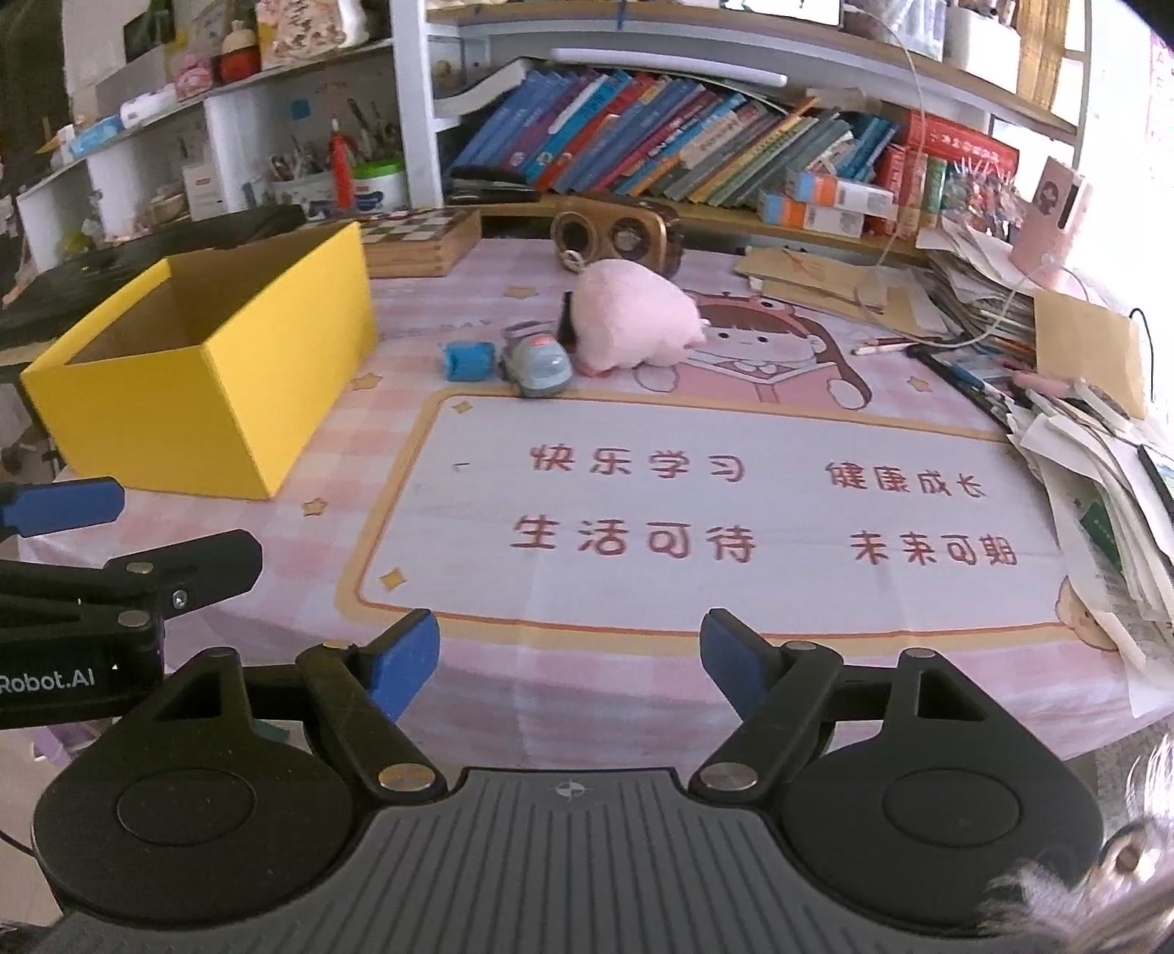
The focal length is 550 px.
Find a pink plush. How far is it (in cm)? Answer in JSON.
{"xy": [629, 316], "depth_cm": 37.5}
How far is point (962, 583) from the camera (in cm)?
26.8
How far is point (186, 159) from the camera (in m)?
0.868
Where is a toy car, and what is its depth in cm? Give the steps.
Location: (536, 362)
Edges: (536, 321), (536, 397)
Apparent size = 397 - 321 = 76 px
Physical size ~ 5.6 cm
Depth = focal length * physical size / apparent size = 550 * 5.6 / 76 = 40.5 cm
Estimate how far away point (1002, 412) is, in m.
0.385
